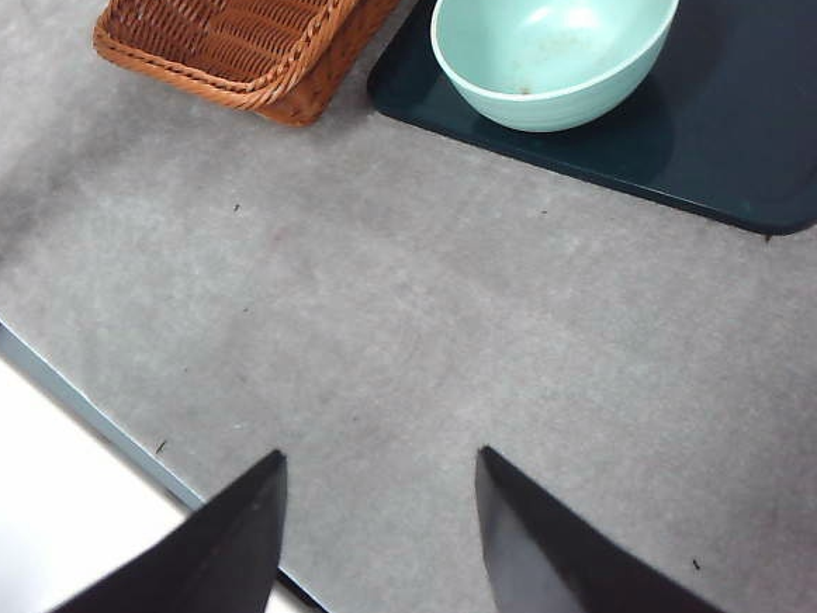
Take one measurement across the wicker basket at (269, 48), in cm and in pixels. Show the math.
Real span ≈ 17.6 cm
Edge pixels: (99, 53), (357, 53)
Span in the image = 357 − 99 = 258 px
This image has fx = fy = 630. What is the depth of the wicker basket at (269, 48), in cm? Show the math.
Distance = focal length × real span ÷ span in the image = 630 × 17.6 ÷ 258 = 43.0 cm
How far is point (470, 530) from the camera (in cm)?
28.8
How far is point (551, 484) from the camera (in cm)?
28.4
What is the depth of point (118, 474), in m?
0.364
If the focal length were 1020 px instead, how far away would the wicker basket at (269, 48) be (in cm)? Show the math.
Distance = focal length × real span ÷ span in the image = 1020 × 17.6 ÷ 258 = 69.6 cm
